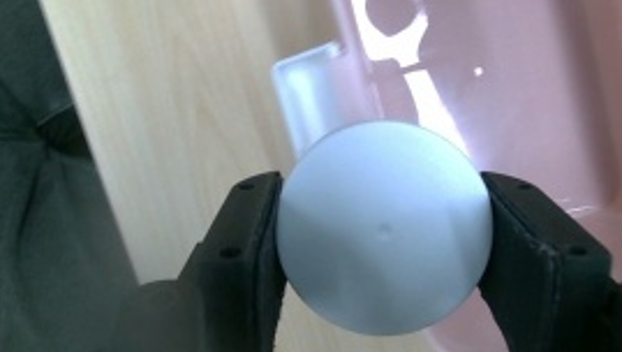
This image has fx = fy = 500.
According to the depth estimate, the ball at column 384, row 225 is 8.9 centimeters from the camera.
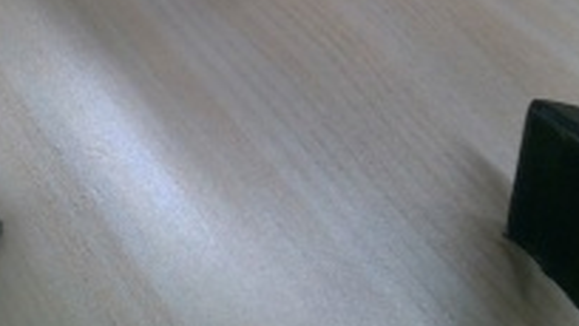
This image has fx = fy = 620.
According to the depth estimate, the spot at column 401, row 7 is 12.1 centimeters from the camera.
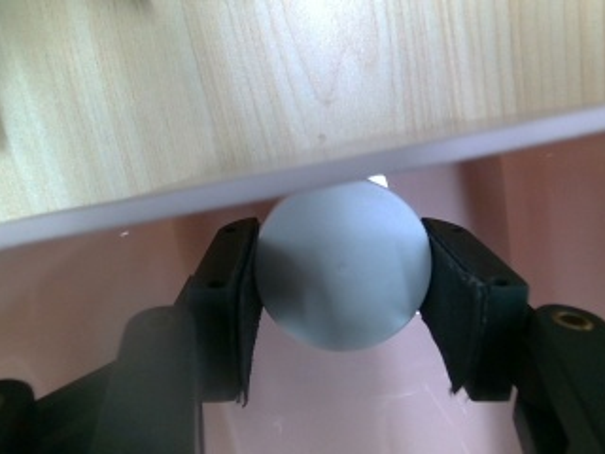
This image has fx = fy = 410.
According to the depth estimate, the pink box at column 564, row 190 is 17.4 centimeters from the camera.
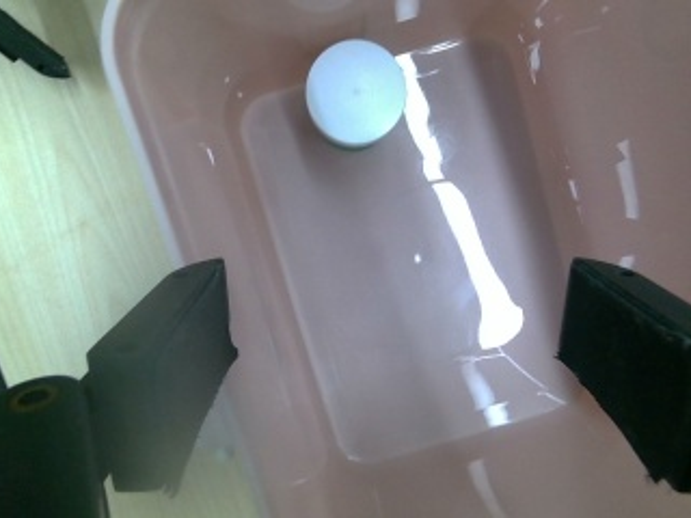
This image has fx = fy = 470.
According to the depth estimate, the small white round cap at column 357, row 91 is 18.6 centimeters from the camera.
